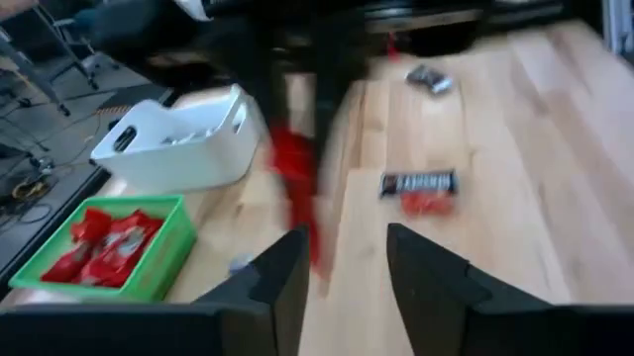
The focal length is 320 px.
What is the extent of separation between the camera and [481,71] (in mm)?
446

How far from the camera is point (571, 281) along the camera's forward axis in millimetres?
227

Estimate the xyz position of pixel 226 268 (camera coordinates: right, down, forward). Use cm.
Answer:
(-9.4, 8.9, 32.3)

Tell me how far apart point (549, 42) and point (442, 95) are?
0.607ft

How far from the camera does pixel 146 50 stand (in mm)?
154

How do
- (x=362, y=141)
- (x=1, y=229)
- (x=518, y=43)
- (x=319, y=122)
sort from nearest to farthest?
(x=319, y=122)
(x=362, y=141)
(x=518, y=43)
(x=1, y=229)

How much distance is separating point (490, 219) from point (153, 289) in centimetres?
31.5

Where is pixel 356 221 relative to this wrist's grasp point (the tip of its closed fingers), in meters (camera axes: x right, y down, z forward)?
(0.026, 0.021, 0.211)

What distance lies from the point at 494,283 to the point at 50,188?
3.202 meters

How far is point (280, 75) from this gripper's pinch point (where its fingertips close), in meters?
0.084

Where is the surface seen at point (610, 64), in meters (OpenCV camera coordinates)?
(0.350, -0.140, 0.382)

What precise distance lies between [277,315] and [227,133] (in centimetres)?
34.4

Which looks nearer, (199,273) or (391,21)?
(391,21)

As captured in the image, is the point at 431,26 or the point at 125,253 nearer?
the point at 431,26

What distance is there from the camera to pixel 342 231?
315 mm

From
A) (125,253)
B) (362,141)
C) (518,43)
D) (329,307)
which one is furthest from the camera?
(518,43)

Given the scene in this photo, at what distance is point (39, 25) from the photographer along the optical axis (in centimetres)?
353.3

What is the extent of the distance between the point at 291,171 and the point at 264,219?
0.744 feet

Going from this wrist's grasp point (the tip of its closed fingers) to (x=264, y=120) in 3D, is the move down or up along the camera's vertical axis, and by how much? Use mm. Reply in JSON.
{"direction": "up", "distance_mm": 47}

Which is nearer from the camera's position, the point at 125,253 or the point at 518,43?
the point at 125,253

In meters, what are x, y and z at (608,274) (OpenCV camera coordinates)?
(0.204, 0.066, 0.224)

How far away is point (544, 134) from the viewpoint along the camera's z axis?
0.333m

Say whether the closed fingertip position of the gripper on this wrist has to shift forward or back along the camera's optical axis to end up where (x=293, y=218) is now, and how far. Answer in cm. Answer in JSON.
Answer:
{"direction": "forward", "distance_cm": 3.3}

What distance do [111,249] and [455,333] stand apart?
349 mm

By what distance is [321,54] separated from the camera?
139 mm

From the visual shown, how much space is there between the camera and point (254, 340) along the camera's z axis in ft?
0.157

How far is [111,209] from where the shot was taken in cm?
37.1
